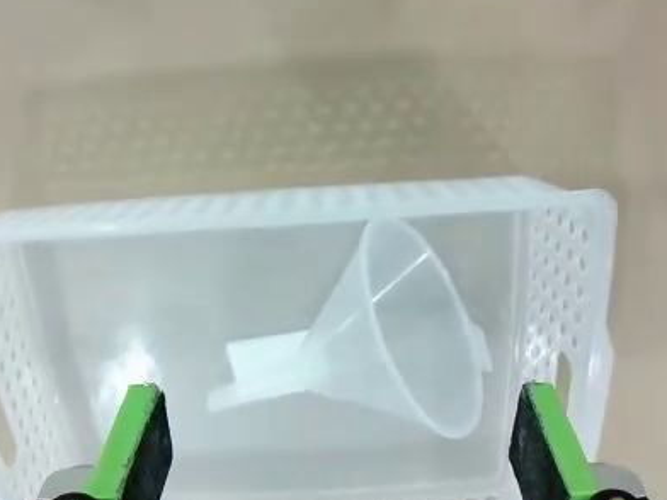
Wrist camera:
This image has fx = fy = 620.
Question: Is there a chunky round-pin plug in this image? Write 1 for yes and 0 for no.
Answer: 0

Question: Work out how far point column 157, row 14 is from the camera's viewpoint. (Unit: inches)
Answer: 10.2 inches

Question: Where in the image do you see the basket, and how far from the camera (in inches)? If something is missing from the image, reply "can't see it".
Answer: column 250, row 218, 8.7 inches

